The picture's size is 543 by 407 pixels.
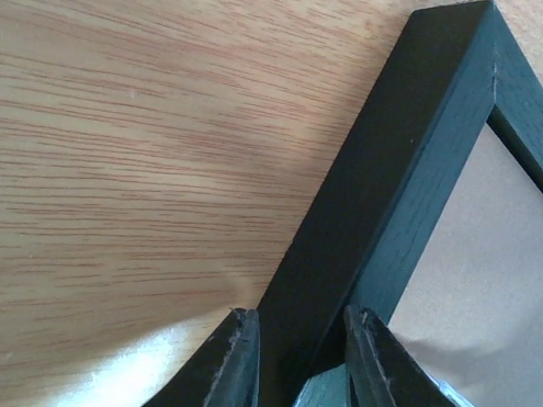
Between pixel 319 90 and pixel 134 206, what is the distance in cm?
5.2

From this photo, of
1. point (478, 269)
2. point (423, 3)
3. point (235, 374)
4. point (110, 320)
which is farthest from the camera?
point (478, 269)

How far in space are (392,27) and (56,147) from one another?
0.289ft

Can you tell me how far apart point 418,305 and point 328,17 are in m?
0.086

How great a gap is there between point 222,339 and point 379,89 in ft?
0.243

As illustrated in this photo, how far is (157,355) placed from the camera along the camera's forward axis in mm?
101

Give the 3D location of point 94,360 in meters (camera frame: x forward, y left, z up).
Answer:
(0.093, 0.036, -0.032)

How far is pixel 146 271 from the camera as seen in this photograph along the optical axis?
0.094m

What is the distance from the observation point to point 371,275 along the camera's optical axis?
95 millimetres

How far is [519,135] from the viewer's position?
0.384 feet

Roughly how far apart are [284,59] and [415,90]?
3.3 centimetres

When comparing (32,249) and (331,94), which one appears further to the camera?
(331,94)

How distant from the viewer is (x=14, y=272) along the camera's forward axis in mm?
81

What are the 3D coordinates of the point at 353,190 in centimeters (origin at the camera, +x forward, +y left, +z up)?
(10.3, -2.0, 0.3)

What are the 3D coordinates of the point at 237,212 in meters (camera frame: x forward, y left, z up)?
(0.102, 0.008, -0.002)

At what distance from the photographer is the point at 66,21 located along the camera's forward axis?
74 mm

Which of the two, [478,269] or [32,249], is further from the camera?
[478,269]

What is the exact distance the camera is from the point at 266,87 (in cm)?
9.8

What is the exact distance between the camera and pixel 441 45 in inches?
4.00

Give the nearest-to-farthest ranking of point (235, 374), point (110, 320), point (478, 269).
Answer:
point (235, 374) < point (110, 320) < point (478, 269)

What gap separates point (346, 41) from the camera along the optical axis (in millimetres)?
106

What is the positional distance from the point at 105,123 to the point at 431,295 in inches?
4.06
